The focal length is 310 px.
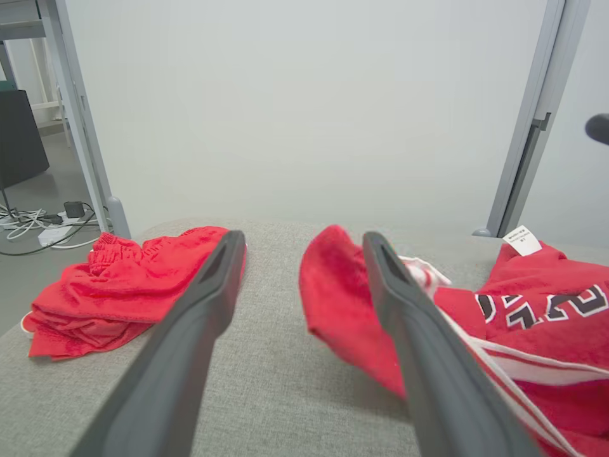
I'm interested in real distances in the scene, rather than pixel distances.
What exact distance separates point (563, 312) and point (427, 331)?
8.36 inches

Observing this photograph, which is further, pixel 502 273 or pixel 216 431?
pixel 502 273

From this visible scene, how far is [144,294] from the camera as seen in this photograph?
280mm

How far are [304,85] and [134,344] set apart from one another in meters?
0.566

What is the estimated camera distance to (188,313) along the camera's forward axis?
0.074 meters

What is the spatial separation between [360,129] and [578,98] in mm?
412

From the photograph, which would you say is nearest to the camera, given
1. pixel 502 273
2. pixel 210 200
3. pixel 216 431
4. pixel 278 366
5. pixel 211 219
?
pixel 216 431

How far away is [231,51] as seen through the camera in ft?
2.099

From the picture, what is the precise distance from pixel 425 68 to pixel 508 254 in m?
0.426

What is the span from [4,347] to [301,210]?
58.5 cm

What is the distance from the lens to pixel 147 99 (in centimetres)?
72.8

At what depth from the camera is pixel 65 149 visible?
2.290m

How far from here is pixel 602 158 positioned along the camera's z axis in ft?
1.911

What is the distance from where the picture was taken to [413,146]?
0.651m

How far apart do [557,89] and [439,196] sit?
0.958ft

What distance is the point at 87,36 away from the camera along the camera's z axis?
68.5 centimetres

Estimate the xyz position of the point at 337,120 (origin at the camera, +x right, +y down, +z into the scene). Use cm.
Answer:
(7.1, -23.1, 66.0)

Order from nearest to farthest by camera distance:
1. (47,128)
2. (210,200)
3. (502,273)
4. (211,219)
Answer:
(502,273)
(211,219)
(210,200)
(47,128)

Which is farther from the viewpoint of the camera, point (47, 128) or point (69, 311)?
point (47, 128)

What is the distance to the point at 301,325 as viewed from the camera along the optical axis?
27.4 centimetres

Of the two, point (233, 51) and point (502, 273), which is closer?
point (502, 273)

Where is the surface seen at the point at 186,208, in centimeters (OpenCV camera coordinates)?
(-31.7, -5.3, 84.8)

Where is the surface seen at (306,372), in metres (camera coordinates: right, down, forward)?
(0.002, 0.108, 0.235)
